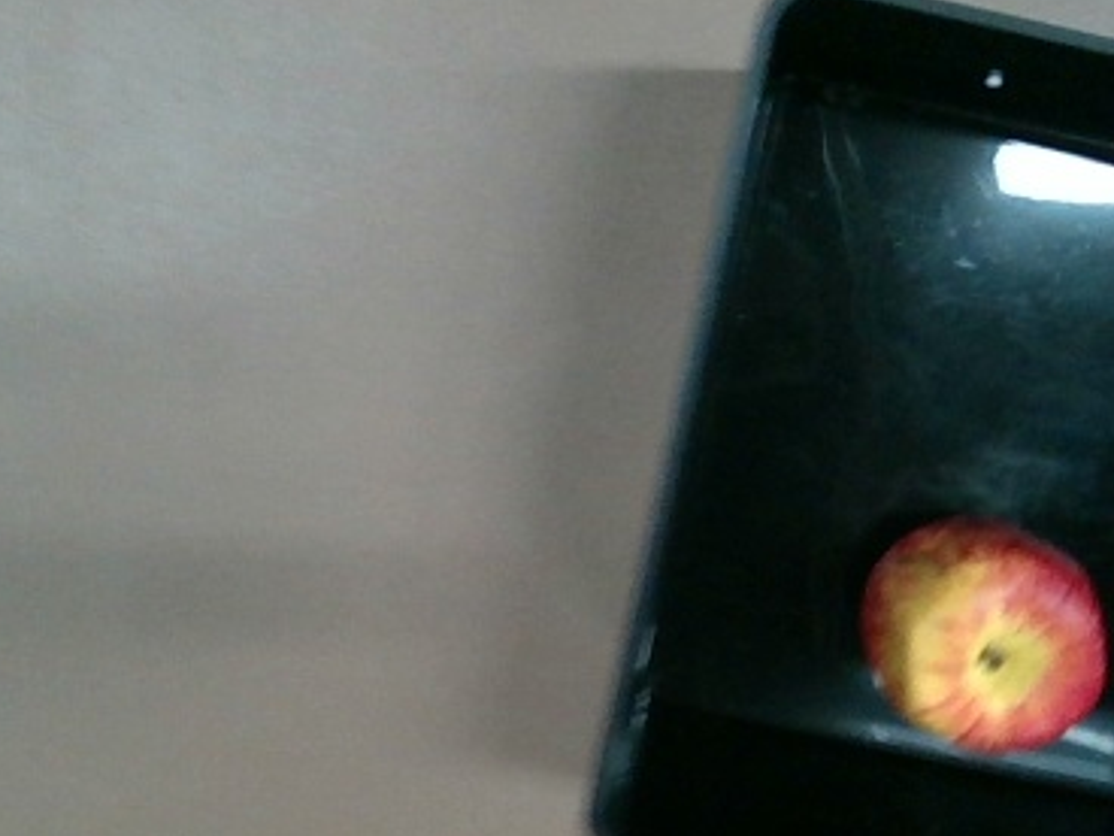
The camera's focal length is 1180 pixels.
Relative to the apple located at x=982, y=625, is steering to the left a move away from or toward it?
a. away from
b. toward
a.
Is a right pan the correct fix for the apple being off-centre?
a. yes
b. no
a.
